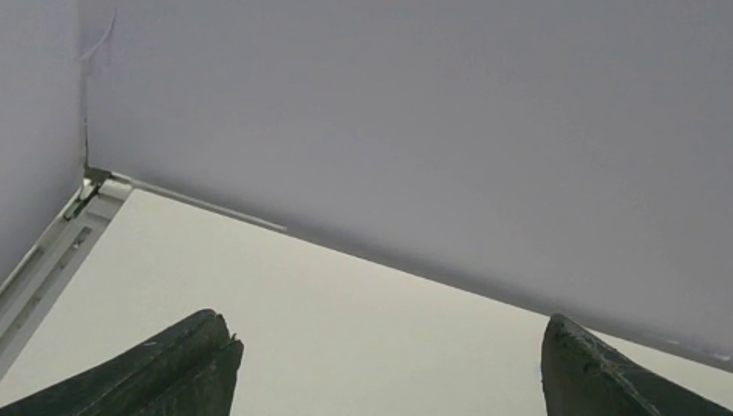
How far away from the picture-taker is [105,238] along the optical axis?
630mm

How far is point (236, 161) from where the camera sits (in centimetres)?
65.9

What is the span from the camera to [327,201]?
668mm

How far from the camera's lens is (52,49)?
1.872ft

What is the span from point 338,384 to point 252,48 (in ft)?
0.970

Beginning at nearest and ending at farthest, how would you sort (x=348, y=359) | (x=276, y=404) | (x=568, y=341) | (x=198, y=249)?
(x=568, y=341) < (x=276, y=404) < (x=348, y=359) < (x=198, y=249)

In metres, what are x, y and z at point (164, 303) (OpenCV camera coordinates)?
(-0.177, 0.085, 0.594)

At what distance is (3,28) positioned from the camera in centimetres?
49.2

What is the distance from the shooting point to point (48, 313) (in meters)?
0.561

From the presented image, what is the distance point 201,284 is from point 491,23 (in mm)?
340

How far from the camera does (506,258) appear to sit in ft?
2.194

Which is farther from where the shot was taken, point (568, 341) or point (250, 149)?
point (250, 149)

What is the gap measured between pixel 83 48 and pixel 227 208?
19.7cm

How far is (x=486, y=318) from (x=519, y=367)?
0.060 meters

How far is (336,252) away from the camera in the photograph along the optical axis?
0.683 m

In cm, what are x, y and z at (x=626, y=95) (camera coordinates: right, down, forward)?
(21.0, -9.0, 53.0)

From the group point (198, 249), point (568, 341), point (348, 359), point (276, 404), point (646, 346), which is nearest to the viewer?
point (568, 341)

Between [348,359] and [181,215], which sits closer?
[348,359]

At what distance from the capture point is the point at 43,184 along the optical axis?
2.046ft

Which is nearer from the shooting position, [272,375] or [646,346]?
[272,375]

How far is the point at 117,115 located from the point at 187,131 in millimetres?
69

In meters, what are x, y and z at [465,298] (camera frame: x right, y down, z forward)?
(0.103, 0.094, 0.679)

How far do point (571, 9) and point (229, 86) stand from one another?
29.7cm
